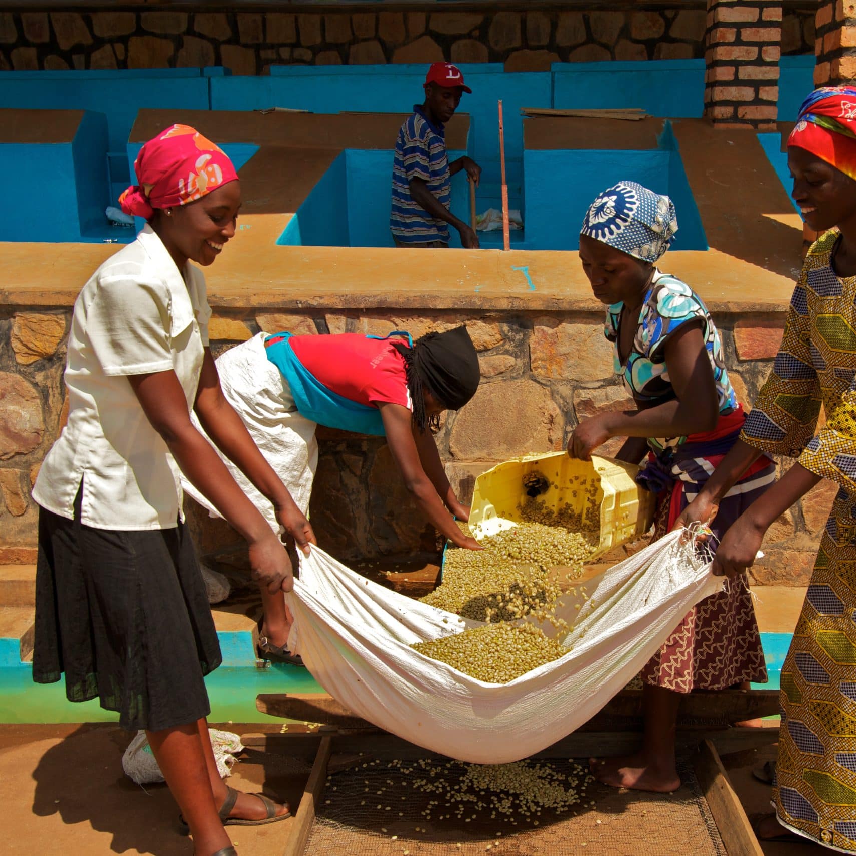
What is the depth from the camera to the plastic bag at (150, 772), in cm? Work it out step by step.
Edges: (122, 755), (241, 751)
Actual span across the line of sight ≈ 30.0 cm
Span in pixels = √((241 − 122)² + (755 − 751)²) = 119 px
Focal length ≈ 980 px
Distance = focal length × actual span / span in pixels = 980 × 30.0 / 119 = 247.1 cm
